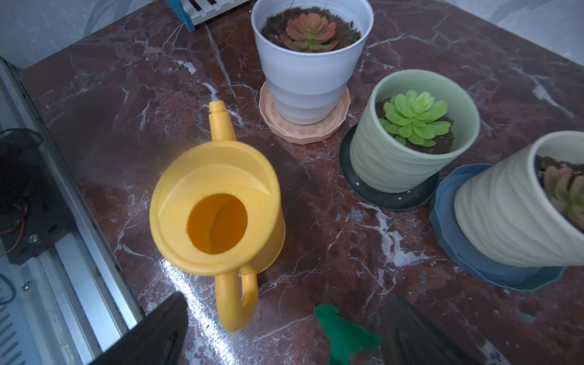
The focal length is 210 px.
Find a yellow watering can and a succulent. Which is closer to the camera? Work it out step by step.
Yellow watering can: at (228, 181), depth ≈ 15.4 cm
Succulent: at (412, 110), depth ≈ 20.6 cm
Depths: 15.4 < 20.6
Closer: yellow watering can
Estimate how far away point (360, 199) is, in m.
0.268
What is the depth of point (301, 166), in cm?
28.8
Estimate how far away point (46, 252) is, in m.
0.254
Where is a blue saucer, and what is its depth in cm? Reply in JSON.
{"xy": [522, 279], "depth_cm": 22.3}
